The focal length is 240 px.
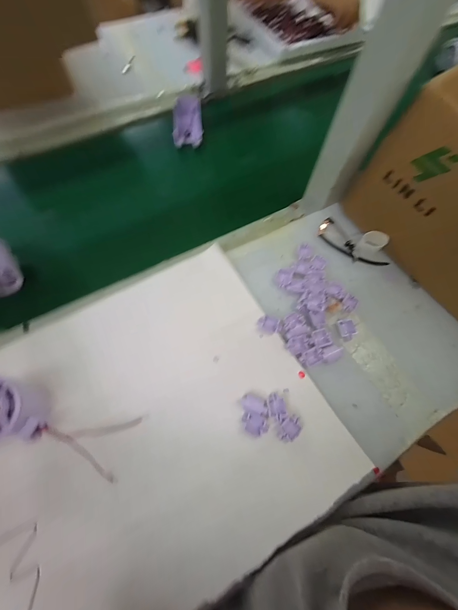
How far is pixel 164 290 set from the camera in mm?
338

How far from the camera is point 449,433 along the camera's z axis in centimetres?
72.9

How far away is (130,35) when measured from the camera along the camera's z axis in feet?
1.692

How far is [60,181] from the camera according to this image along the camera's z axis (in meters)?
0.488

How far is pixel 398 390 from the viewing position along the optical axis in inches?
11.02

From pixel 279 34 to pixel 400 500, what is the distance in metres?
0.826

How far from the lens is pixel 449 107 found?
0.699 feet

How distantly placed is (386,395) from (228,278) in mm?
236

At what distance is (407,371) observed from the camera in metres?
0.292

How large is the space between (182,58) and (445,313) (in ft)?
2.546

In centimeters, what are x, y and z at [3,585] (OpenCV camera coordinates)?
(-19.4, 24.2, 20.7)

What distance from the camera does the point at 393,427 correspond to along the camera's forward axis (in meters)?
0.265

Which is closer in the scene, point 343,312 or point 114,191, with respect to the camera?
point 343,312

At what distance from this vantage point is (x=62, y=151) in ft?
1.603

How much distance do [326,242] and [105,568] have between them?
1.433 ft

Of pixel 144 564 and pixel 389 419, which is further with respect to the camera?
pixel 389 419

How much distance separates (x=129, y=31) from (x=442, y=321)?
803 mm

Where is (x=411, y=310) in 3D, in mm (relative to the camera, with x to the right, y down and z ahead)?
(241, 7, 317)

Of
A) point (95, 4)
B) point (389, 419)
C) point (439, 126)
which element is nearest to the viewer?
point (439, 126)

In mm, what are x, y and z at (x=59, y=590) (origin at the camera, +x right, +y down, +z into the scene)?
(-147, 249, 209)

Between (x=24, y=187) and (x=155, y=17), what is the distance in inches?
18.51

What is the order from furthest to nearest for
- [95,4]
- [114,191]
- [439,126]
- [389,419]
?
[95,4] > [114,191] > [389,419] > [439,126]

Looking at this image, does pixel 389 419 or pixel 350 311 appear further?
pixel 350 311
